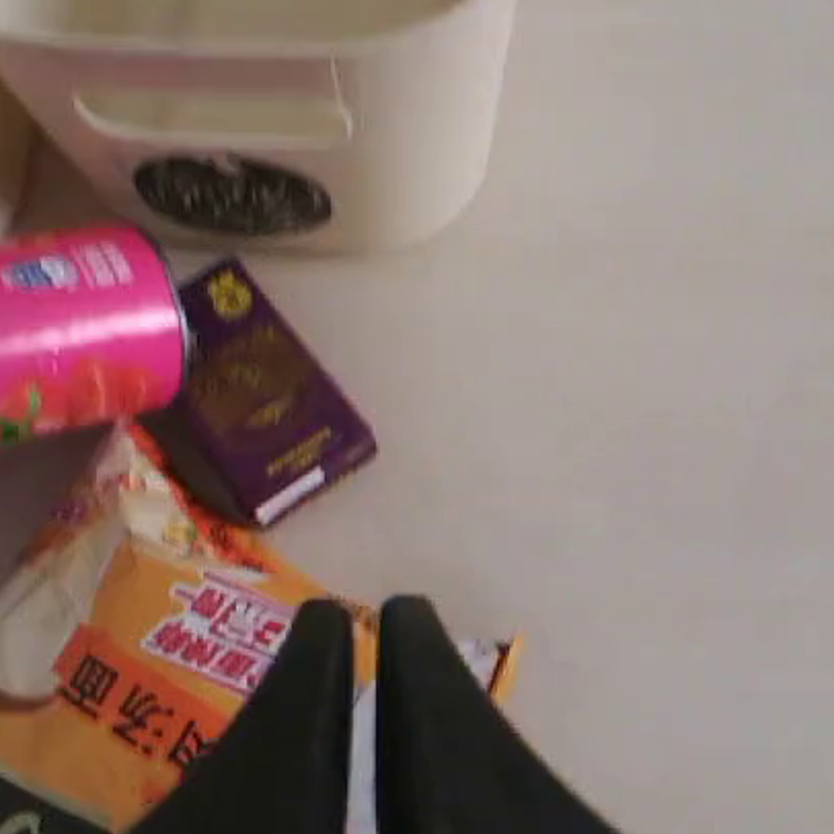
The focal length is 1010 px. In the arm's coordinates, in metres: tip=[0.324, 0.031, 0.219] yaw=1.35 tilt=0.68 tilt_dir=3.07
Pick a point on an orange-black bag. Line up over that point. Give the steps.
Orange-black bag: at (109, 711)
Where the gripper would land: (437, 707)
Gap right in the picture ~ -0.094 m
Gap up in the picture ~ -0.003 m
Picture right, in the arm's axes = (cos(yaw), sin(yaw)) = (cos(1.35), sin(1.35)) = (0.219, 0.976)
Picture up, in the arm's axes = (-sin(yaw), cos(yaw)) = (-0.976, 0.219)
Move = gap right * picture right + gap up * picture up = -0.094 * (0.219, 0.976) + (-0.003) * (-0.976, 0.219) = (-0.018, -0.092) m
Goal = tip + move = (0.324, 0.031) + (-0.018, -0.092) = (0.306, -0.061) m
Distance to move = sqrt((-0.018)**2 + (-0.092)**2) = 0.094 m
Lined up before the move (within 0.02 m)? 0.094 >= 0.02, so no
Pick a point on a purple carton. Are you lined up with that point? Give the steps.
Purple carton: at (263, 393)
Where the gripper would land: (437, 707)
Gap right in the picture ~ -0.057 m
Gap up in the picture ~ 0.101 m
Picture right, in the arm's axes = (cos(yaw), sin(yaw)) = (cos(1.35), sin(1.35)) = (0.219, 0.976)
Picture up, in the arm's axes = (-sin(yaw), cos(yaw)) = (-0.976, 0.219)
Move = gap right * picture right + gap up * picture up = -0.057 * (0.219, 0.976) + 0.101 * (-0.976, 0.219) = (-0.111, -0.034) m
Goal = tip + move = (0.324, 0.031) + (-0.111, -0.034) = (0.213, -0.003) m
Distance to move = sqrt((-0.111)**2 + (-0.034)**2) = 0.116 m
Lined up (within 0.02 m)? 0.116 >= 0.02, so no
